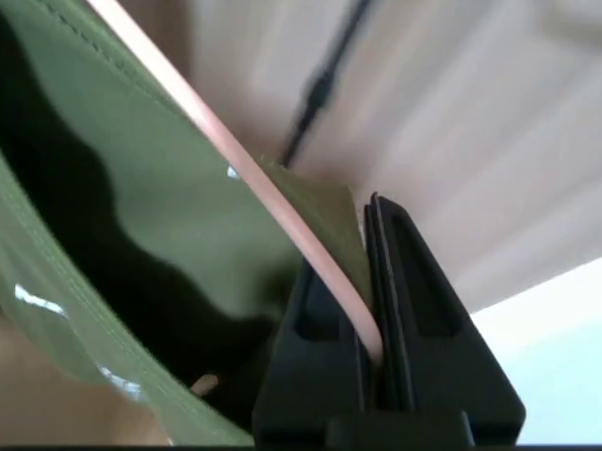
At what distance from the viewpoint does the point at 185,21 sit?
67.9 cm

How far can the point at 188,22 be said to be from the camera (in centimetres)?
68.1

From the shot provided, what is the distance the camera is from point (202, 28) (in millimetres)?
687

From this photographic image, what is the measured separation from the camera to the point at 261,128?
2.905 feet

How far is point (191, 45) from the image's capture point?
720mm

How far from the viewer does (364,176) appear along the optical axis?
37.19 inches

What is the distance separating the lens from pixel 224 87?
31.30 inches
